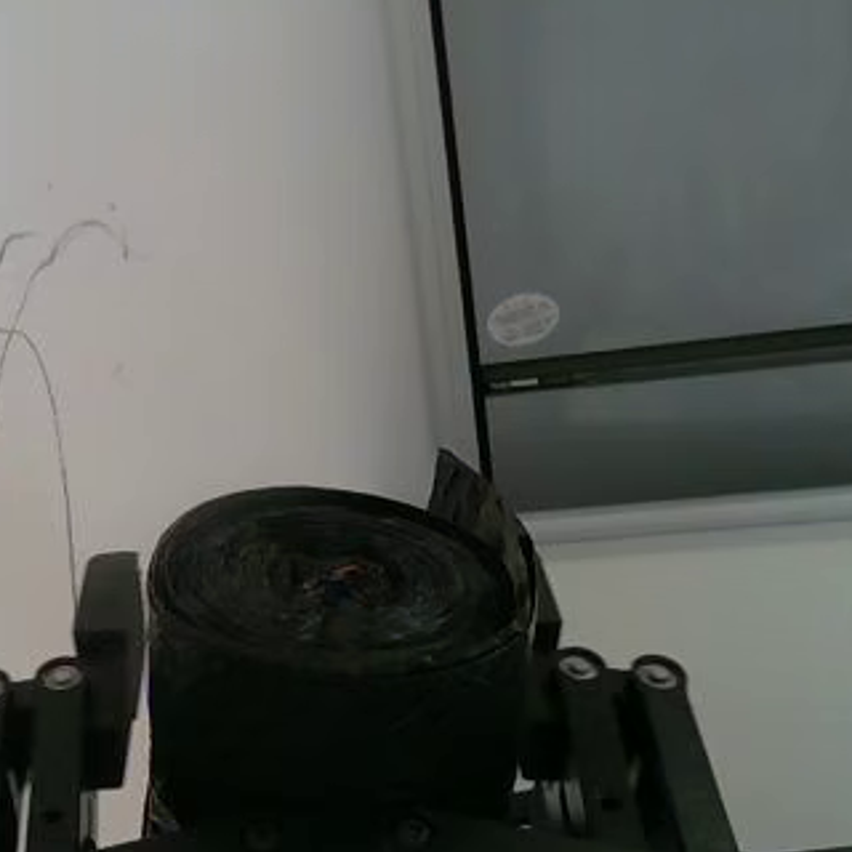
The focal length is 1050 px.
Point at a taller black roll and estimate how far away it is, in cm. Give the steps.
Pixel: (339, 632)
Endpoints: (151, 658), (527, 648)
Apparent size = √((527 − 151)² + (658 − 648)²) = 376 px
Real size ≈ 5.1 cm
Distance = focal length × real size / apparent size = 1050 × 5.1 / 376 = 14.2 cm
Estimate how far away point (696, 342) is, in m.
0.987
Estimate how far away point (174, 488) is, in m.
0.463
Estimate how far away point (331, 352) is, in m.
0.694
